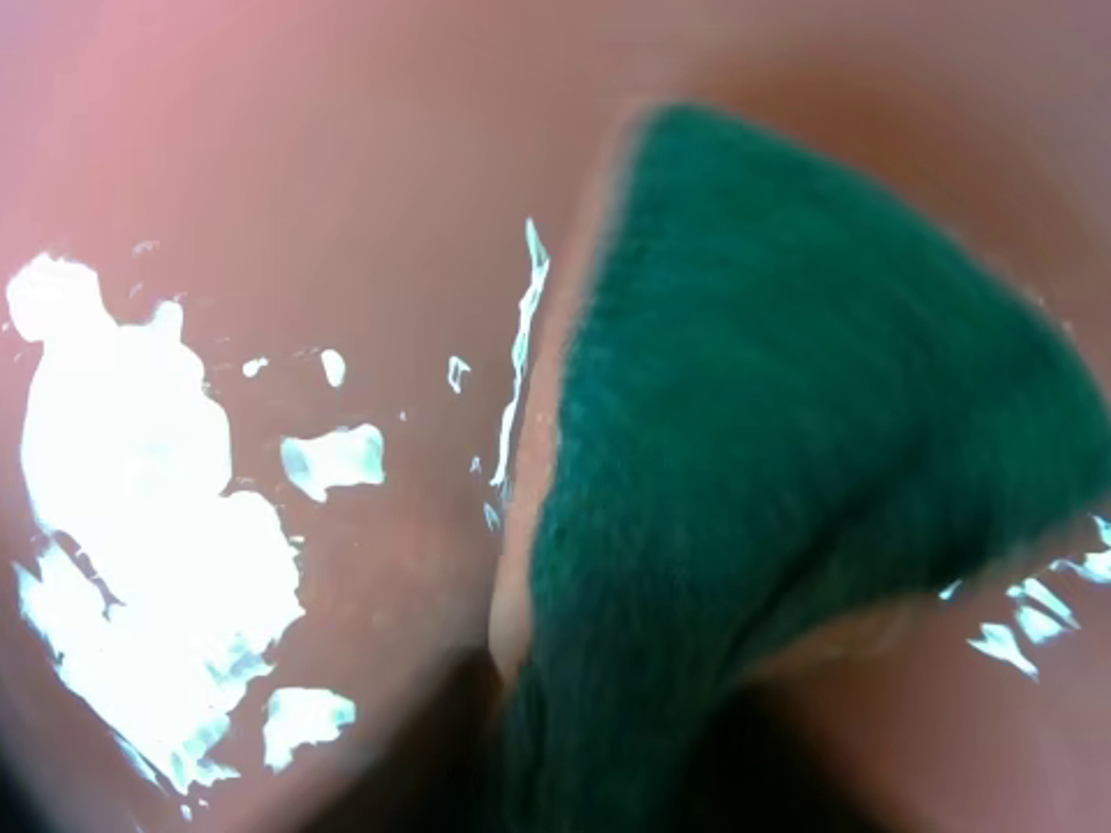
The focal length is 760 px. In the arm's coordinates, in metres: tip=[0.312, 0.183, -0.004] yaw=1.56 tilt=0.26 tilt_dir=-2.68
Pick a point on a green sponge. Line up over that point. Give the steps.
Green sponge: pixel (839, 426)
Spot straight below the gripper: (588, 683)
Gap right in the image ≈ 0.029 m
Gap up in the image ≈ 0.033 m
Image right, in the arm's axes = (cos(yaw), sin(yaw)) = (cos(1.56), sin(1.56)) = (0.011, 1.000)
Image up, in the arm's axes = (-sin(yaw), cos(yaw)) = (-1.000, 0.011)
Move = gap right × image right + gap up × image up = 0.029 × (0.011, 1.000) + 0.033 × (-1.000, 0.011) = (-0.033, 0.029) m
Goal = tip + move = (0.312, 0.183) + (-0.033, 0.029) = (0.279, 0.212) m
Length of the move = √((-0.033)² + 0.029²) = 0.044 m
Already lined up (within 0.02 m)? 0.044 ≥ 0.02, so no
